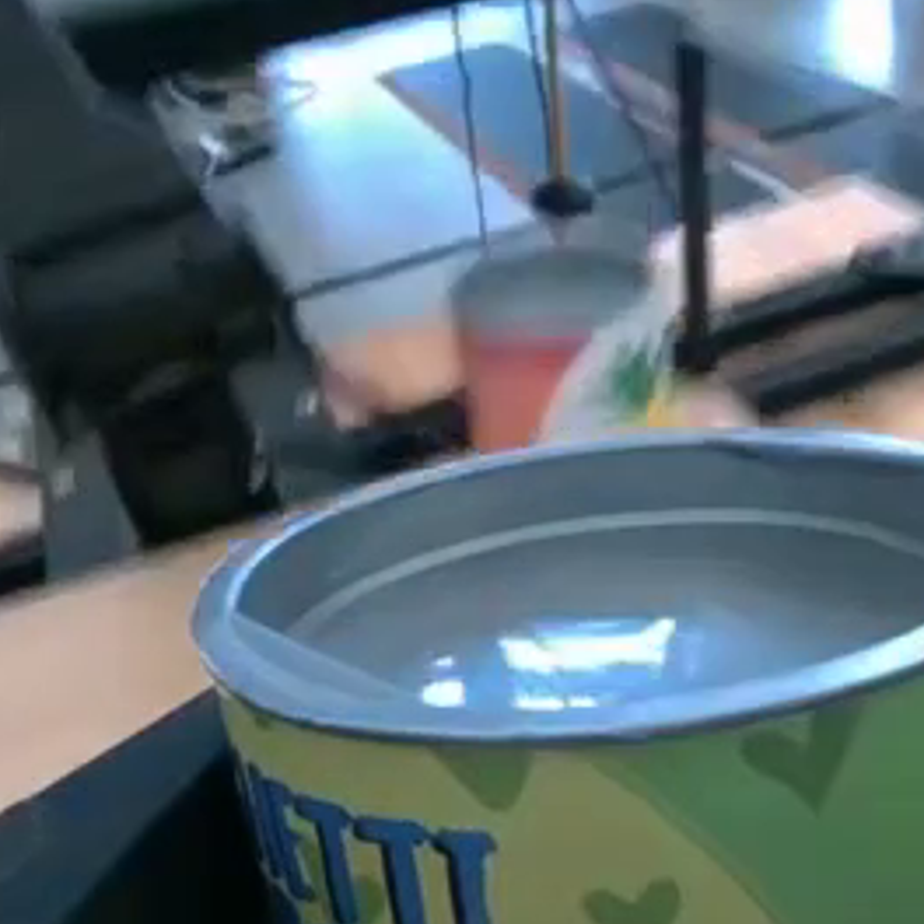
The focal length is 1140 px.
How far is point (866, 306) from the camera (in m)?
0.522
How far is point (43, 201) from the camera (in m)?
0.342
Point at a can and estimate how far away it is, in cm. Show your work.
Position in the image: (561, 309)
Edges: (459, 354), (670, 325)
Size in pixels = √((670 − 459)² + (354 − 325)²) = 213 px
Real size ≈ 6.0 cm
Depth = focal length × real size / size in pixels = 1140 × 6.0 / 213 = 32.1 cm
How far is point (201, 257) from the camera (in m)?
0.355
